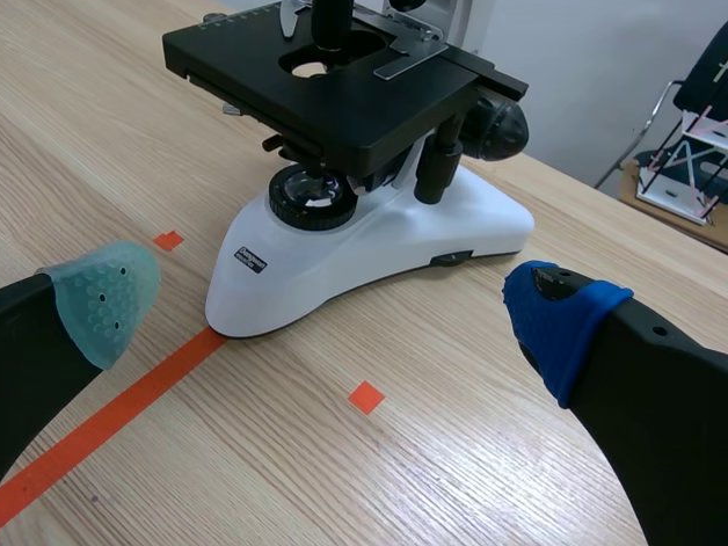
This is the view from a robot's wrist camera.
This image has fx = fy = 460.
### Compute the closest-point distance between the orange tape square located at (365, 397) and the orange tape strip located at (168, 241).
around 198 mm

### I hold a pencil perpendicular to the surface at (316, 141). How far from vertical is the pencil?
around 83 deg

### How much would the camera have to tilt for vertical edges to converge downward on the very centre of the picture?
around 41 deg

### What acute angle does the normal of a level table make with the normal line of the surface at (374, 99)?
around 0 deg

